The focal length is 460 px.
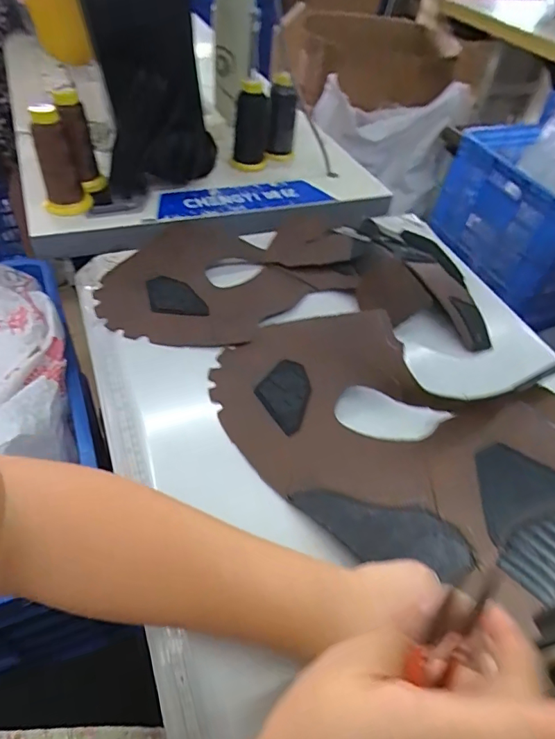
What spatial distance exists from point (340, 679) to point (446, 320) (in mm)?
422

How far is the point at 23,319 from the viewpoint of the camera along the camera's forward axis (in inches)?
26.15

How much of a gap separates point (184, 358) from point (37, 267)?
47.1cm

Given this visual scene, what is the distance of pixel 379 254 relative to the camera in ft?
1.880

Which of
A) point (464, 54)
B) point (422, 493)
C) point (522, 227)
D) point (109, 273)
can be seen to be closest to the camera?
point (422, 493)

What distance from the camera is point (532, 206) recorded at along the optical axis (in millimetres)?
1110

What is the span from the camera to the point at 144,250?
58.8 centimetres

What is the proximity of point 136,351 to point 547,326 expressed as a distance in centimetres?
121.5

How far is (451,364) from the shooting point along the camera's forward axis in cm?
54.2

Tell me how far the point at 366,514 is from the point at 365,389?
12.2 centimetres

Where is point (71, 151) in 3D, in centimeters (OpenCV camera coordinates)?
(-25.5, -26.9, 57.9)

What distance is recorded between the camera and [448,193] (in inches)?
52.10

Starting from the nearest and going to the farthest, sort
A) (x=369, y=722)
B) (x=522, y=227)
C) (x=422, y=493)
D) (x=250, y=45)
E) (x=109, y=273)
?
(x=369, y=722)
(x=422, y=493)
(x=109, y=273)
(x=250, y=45)
(x=522, y=227)

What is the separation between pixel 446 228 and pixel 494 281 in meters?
0.228

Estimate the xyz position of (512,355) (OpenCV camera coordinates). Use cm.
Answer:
(28.2, -1.5, 56.4)

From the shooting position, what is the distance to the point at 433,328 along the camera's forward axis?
525 mm

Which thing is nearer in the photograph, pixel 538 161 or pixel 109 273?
pixel 109 273

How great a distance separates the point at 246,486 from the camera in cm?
40.3

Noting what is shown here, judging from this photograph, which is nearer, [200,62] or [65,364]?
[65,364]

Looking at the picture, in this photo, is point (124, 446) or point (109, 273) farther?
point (109, 273)

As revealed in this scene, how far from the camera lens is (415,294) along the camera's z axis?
1.714 ft

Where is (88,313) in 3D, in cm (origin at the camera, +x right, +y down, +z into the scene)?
(-21.4, -6.3, 52.3)

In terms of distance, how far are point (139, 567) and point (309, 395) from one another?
24.9 centimetres
